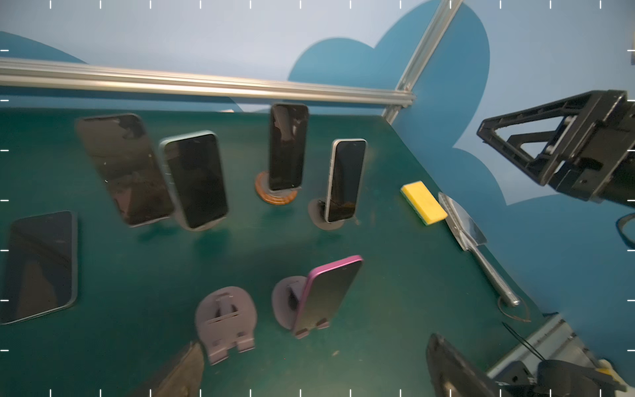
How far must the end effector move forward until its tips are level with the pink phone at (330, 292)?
15 centimeters
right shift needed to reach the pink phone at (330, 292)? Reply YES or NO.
YES
